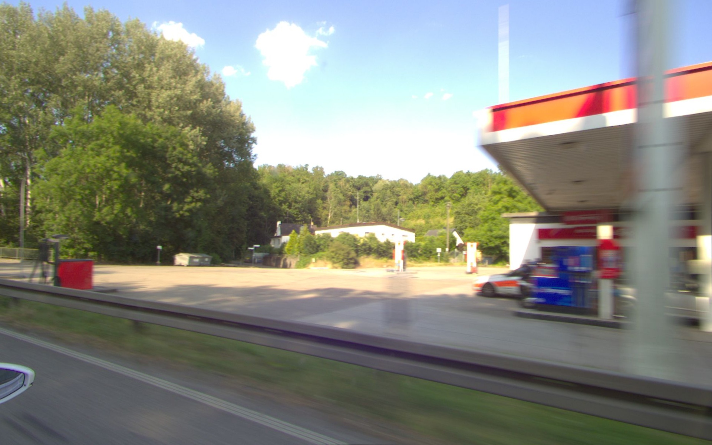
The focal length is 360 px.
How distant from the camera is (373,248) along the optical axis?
2304 inches

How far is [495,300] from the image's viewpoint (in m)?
15.5

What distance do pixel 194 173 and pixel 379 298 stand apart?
1362 inches

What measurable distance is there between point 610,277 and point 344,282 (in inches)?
575

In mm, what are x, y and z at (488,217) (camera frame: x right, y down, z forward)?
(22343, -1880, 61512)

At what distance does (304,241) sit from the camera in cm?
5552

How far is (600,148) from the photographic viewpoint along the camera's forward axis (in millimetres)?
10004

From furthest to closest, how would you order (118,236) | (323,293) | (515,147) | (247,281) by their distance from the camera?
(118,236)
(247,281)
(323,293)
(515,147)

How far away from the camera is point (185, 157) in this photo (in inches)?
1573

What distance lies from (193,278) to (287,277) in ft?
19.3

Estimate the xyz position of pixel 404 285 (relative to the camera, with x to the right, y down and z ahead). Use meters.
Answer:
(2.81, 3.16, 21.13)

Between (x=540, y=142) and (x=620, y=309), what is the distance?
199 inches

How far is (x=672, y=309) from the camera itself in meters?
4.08

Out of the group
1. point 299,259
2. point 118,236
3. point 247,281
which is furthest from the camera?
point 299,259

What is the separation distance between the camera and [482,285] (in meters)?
16.6

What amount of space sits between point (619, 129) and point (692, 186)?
9.02 meters

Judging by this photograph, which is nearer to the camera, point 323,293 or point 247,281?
point 323,293

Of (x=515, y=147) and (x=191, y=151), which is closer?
(x=515, y=147)

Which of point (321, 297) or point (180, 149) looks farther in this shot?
point (180, 149)

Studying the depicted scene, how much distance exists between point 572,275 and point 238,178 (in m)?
59.2

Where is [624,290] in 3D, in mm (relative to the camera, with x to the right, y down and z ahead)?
(8207, 1807, 11161)

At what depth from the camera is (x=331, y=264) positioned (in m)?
44.1

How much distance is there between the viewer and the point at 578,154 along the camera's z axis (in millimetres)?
10705
